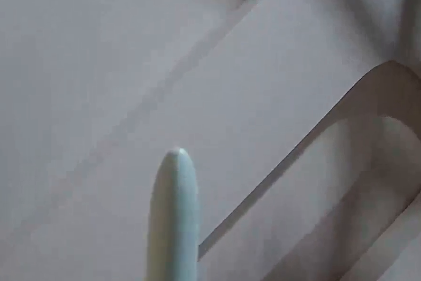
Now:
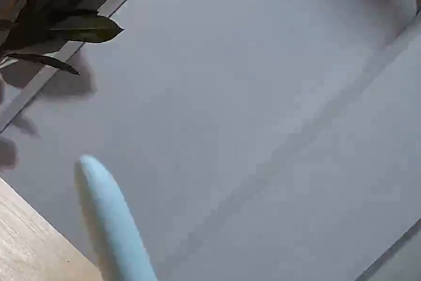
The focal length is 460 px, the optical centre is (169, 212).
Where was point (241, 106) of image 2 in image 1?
[94, 62]
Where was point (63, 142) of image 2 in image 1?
out of view
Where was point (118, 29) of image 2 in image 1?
out of view
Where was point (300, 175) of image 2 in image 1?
[153, 133]
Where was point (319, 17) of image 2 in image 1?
out of view
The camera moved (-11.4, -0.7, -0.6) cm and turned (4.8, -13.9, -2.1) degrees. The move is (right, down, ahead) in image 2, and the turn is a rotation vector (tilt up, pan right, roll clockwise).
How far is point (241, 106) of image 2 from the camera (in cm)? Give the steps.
Match in image 1: (94, 62)
Lens distortion: small
Corrected for the turn = (94, 62) rotated by (-4.8, 13.9, 2.1) degrees = (211, 104)
Shift in x = 211 - 241 = -30 px
Pixels from centre = 211 - 169 = 42 px
Depth = (focal length × move right - pixels from centre × move ahead) / shift = (460 × (-11.4) - 42 × (-0.6)) / (-30) = (-5244 - (-25.2)) / (-30) = -5218.8 / (-30) = 174.0 cm
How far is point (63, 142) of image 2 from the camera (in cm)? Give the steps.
Match in image 1: out of view, so can't triangulate
Depth ≈ 172.0 cm
